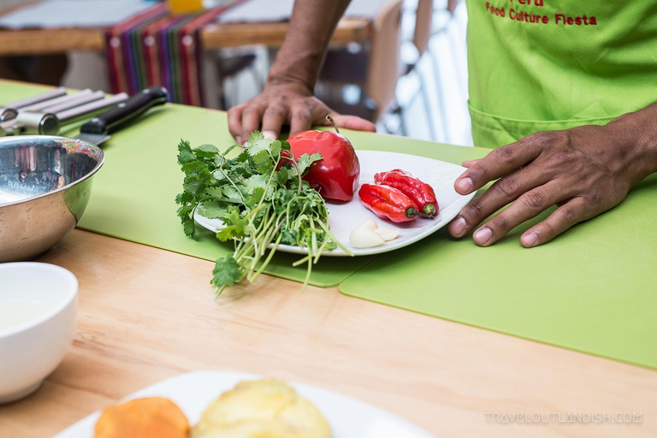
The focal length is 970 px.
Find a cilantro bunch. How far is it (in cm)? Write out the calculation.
Position in the image: (254, 204)
Edges: (179, 150), (348, 252)
Apparent size = sqrt((348 - 179)^2 + (252 - 150)^2) = 197 px
Physical size ≈ 18.0 cm
Depth = focal length * physical size / apparent size = 970 * 18.0 / 197 = 88.6 cm
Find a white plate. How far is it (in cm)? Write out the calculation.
Position in the image: (361, 215)
Edges: (202, 225), (474, 194)
Apparent size = sqrt((474 - 202)^2 + (225 - 194)^2) = 274 px
Physical size ≈ 26.4 cm
Depth = focal length * physical size / apparent size = 970 * 26.4 / 274 = 93.5 cm
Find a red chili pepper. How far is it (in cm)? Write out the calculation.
Position in the image: (388, 203)
Edges: (358, 191), (423, 215)
Apparent size = sqrt((423 - 358)^2 + (215 - 191)^2) = 69 px
Physical size ≈ 6.3 cm
Depth = focal length * physical size / apparent size = 970 * 6.3 / 69 = 88.6 cm
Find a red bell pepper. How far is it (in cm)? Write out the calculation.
Position in the image: (330, 163)
Edges: (305, 131), (352, 198)
Apparent size = sqrt((352 - 305)^2 + (198 - 131)^2) = 82 px
Physical size ≈ 7.9 cm
Depth = focal length * physical size / apparent size = 970 * 7.9 / 82 = 93.5 cm
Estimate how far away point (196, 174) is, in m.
0.893
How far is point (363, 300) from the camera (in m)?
0.821
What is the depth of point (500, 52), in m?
1.207
